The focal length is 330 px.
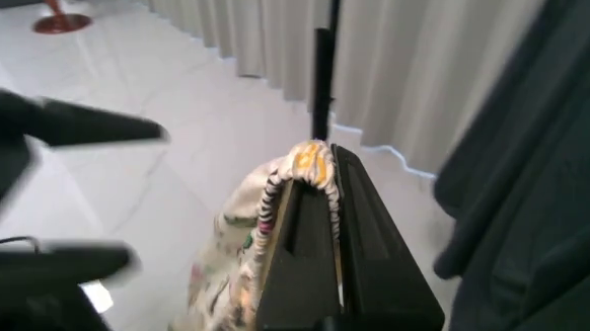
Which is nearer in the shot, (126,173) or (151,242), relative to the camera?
(151,242)

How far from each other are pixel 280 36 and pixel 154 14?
5.163 feet

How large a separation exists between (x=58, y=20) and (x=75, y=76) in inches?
32.68

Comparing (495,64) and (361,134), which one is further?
(361,134)

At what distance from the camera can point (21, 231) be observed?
116.5 centimetres

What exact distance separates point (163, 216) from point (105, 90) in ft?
3.427

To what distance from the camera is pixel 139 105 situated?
1.739 meters

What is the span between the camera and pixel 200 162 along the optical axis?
1.425m

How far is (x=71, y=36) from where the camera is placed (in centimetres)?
232.5

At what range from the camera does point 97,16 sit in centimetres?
259.9

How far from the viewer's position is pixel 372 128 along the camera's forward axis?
1.430 m

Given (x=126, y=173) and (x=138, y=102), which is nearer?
(x=126, y=173)

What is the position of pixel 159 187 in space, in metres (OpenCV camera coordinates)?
(-0.544, 0.089, 1.320)

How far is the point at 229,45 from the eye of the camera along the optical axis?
2.074m

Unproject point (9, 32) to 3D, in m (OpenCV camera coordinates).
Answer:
(-2.069, -0.963, 2.371)

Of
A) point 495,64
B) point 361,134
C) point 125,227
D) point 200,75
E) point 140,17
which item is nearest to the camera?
point 495,64

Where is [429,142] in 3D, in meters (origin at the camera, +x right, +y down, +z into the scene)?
(0.530, -0.092, 1.281)

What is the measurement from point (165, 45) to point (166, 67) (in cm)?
32.9

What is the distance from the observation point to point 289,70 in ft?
5.487

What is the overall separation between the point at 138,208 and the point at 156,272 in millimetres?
303

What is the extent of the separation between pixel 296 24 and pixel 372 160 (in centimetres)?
72.2

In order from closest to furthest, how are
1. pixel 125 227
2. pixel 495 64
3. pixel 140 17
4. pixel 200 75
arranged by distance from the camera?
1. pixel 495 64
2. pixel 125 227
3. pixel 200 75
4. pixel 140 17

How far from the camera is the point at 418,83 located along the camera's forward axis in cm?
122.1
